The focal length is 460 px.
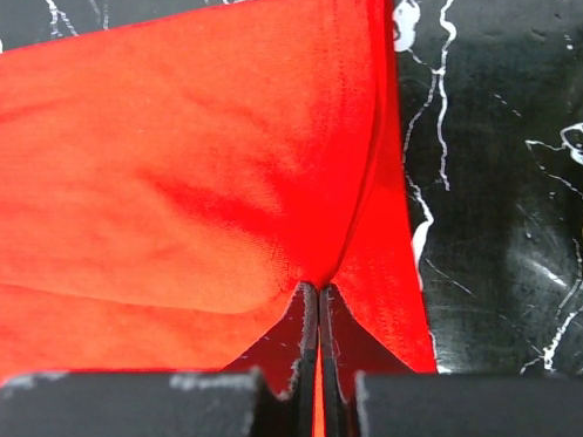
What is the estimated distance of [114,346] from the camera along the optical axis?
0.849ft

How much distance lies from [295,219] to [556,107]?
115mm

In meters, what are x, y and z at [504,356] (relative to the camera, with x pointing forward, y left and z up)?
(0.192, -0.093, -0.060)

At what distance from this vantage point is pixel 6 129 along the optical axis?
0.248 meters

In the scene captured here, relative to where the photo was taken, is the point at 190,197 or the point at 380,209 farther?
the point at 190,197

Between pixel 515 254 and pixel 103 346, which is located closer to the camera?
pixel 515 254

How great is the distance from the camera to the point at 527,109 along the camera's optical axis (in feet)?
0.580

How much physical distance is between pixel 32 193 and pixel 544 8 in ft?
0.833

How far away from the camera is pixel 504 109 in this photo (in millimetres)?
180

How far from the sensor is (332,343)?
0.304 feet

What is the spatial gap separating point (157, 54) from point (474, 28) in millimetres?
137

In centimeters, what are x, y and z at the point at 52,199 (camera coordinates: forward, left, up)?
(24.5, 12.3, 0.9)

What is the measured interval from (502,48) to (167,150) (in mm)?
151

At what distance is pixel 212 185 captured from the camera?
21.3 centimetres

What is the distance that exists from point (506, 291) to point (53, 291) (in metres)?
0.234

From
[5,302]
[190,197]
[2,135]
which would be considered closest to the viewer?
[190,197]

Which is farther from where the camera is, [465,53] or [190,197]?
[190,197]

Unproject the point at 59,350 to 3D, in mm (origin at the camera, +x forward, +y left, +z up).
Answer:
(272, 134, -77)

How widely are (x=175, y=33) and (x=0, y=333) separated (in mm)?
211

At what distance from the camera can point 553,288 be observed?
7.16 inches

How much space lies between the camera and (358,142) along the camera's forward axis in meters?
0.187

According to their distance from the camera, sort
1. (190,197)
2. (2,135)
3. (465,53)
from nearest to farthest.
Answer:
(465,53) < (190,197) < (2,135)

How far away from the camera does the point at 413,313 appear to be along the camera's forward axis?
0.196 m
